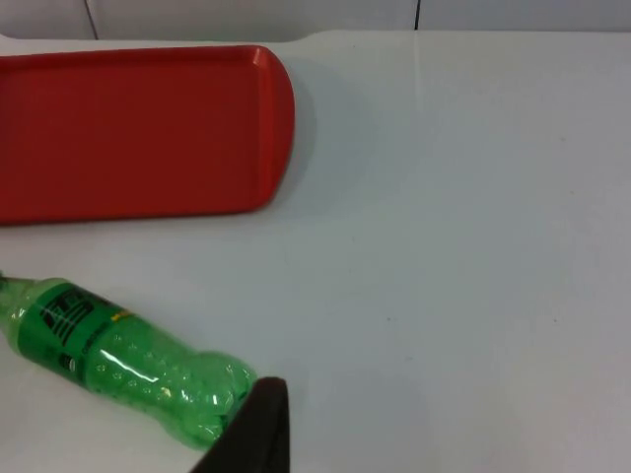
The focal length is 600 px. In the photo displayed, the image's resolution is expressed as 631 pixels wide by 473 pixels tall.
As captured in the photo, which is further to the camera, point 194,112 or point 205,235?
point 194,112

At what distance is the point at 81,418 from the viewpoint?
0.416 m

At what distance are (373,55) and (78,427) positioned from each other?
0.502 meters

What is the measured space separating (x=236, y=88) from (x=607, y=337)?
0.440 meters

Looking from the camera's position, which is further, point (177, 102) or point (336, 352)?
point (177, 102)

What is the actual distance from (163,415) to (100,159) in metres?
0.304

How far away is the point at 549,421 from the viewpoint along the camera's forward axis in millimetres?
407

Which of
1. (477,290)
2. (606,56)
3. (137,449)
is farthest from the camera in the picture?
(606,56)

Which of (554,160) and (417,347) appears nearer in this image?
(417,347)

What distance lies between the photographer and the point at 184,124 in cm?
61.8

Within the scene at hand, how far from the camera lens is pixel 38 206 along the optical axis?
1.784 ft

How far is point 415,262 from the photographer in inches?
19.55

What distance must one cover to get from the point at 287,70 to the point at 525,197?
11.97 inches

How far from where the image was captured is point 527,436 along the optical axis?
0.400 metres

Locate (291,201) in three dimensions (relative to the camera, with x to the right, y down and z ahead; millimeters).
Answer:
(-21, -48, 545)

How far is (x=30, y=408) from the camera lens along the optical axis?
16.62 inches

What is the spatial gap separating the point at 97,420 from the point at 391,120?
395mm

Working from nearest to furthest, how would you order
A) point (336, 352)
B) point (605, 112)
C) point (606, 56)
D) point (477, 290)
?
1. point (336, 352)
2. point (477, 290)
3. point (605, 112)
4. point (606, 56)

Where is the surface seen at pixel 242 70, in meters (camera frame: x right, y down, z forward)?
(-0.081, -0.206, 0.678)

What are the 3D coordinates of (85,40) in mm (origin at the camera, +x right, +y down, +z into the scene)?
(-276, -257, 731)

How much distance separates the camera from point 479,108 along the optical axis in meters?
0.627

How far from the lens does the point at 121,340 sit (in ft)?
1.281

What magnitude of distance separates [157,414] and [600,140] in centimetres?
48.0
